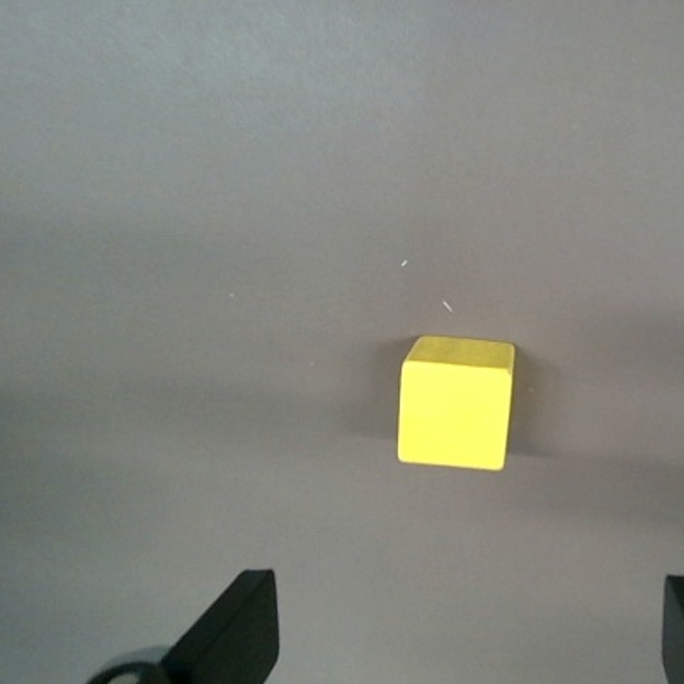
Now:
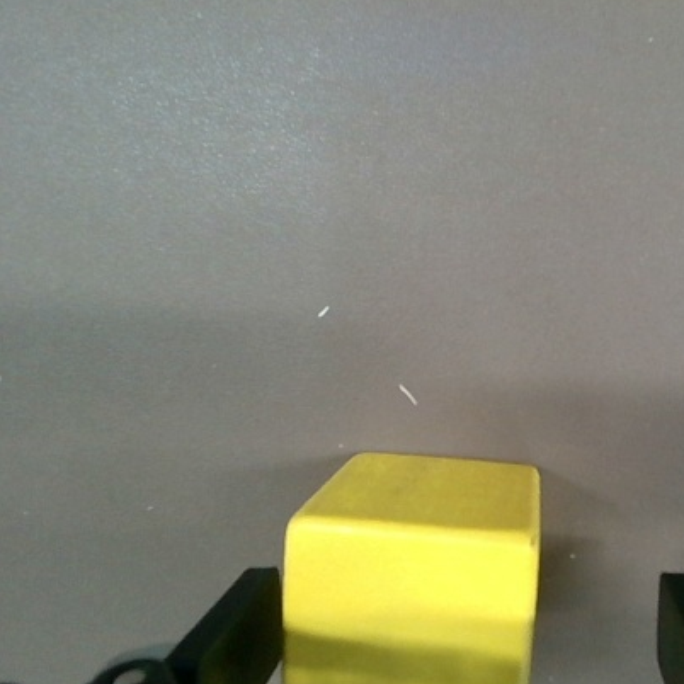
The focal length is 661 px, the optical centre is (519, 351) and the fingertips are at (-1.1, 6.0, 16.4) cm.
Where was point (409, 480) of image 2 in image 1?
[451, 347]
